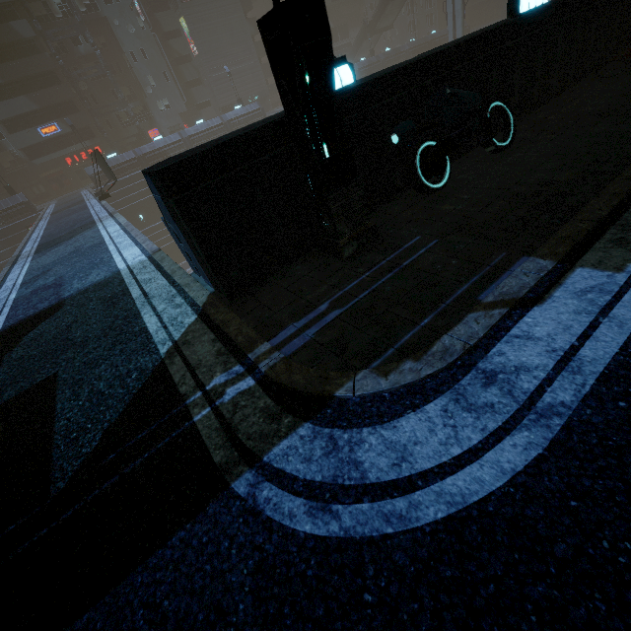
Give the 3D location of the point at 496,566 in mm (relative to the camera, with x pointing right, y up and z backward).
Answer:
(979, -1358, -1707)

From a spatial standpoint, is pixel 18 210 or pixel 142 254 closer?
pixel 142 254

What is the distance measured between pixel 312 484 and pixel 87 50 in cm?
5981

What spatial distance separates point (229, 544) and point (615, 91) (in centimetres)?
1143

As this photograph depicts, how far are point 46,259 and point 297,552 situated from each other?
1444cm

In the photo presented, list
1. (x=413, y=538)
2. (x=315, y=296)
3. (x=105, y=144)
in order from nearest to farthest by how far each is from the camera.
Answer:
(x=413, y=538) < (x=315, y=296) < (x=105, y=144)

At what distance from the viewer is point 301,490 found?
2.34 metres

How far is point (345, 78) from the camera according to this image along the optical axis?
4.87 meters

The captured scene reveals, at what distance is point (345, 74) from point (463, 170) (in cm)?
303

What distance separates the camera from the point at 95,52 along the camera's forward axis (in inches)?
1561

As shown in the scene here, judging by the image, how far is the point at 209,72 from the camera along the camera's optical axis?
47.7m

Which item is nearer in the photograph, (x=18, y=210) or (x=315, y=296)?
(x=315, y=296)

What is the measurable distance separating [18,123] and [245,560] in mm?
55467

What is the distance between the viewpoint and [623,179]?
14.0 feet

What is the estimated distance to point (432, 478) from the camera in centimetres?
213

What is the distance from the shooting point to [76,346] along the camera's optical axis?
5344mm

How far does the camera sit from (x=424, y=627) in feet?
5.28

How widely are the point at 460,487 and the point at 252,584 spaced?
1451mm

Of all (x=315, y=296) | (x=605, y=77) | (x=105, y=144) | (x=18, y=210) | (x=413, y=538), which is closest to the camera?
(x=413, y=538)

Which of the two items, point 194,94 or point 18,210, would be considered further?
point 194,94

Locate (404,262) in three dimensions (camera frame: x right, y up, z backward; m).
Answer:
(1.22, 0.72, -4.32)

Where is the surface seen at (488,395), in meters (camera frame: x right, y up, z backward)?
(1.36, -0.63, -2.47)

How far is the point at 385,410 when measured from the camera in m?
2.68
